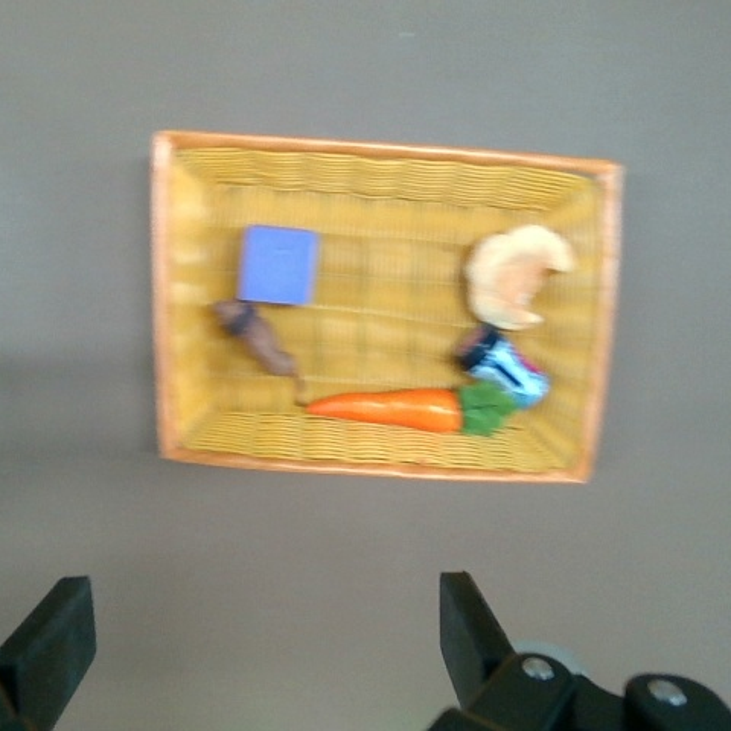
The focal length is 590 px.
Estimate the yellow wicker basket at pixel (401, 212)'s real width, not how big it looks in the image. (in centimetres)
The yellow wicker basket at pixel (401, 212) has a width of 28.2 cm.

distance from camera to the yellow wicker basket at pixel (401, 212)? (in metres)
The camera is separated from the yellow wicker basket at pixel (401, 212) by 0.552 m.

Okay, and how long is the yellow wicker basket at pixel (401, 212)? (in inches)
The overall length of the yellow wicker basket at pixel (401, 212) works out to 15.6 in.

